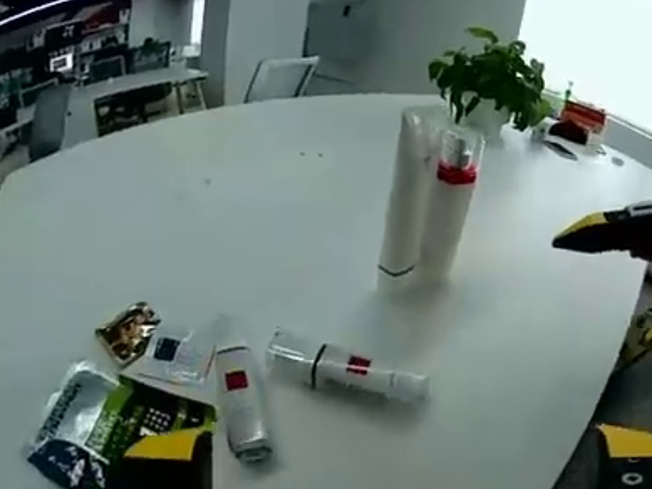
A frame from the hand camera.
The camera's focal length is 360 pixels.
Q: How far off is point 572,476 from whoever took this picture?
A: ~0.180 m.
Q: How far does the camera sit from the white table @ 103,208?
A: ~0.498 m.
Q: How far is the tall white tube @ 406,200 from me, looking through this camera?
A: ~0.285 m.
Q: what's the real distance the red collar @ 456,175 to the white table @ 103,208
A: ~0.525 m.
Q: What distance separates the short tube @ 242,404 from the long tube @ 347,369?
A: ~0.079 m.
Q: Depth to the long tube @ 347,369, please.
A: ~0.240 m.
